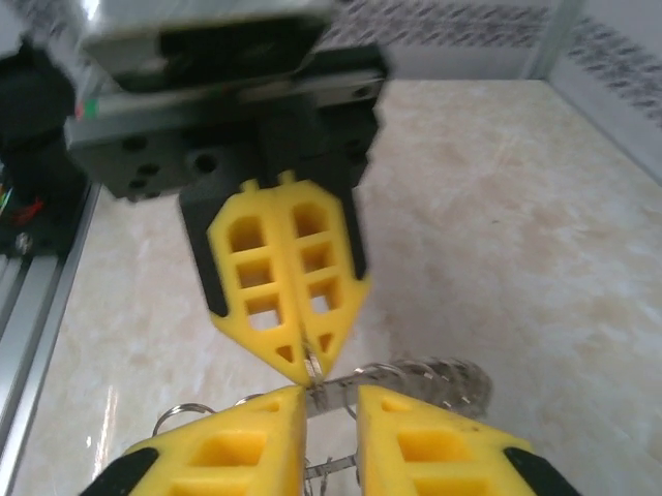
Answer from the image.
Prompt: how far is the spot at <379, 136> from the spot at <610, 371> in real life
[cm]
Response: about 38.3 centimetres

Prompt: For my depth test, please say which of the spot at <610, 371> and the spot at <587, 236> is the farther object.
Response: the spot at <587, 236>

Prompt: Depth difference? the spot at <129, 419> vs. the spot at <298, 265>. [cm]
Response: about 16.4 centimetres

